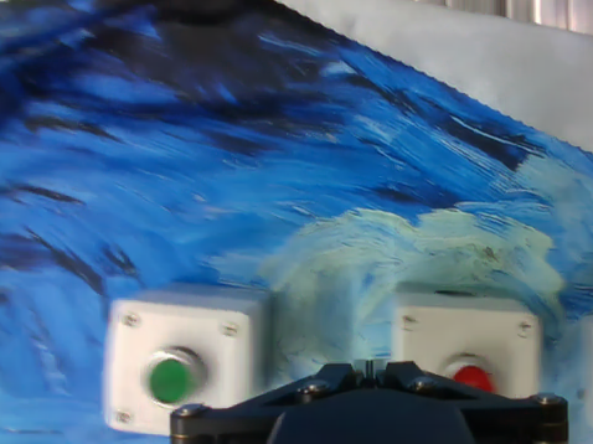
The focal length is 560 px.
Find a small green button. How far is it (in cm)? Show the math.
Pixel: (173, 383)
Edge pixels: (150, 391), (190, 371)
Apparent size = √((190 - 150)² + (391 - 371)²) = 45 px
Real size ≈ 2.2 cm
Distance = focal length × real size / apparent size = 560 × 2.2 / 45 = 27.4 cm
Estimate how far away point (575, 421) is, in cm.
37.1
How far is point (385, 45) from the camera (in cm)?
35.7
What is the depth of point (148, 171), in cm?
36.6
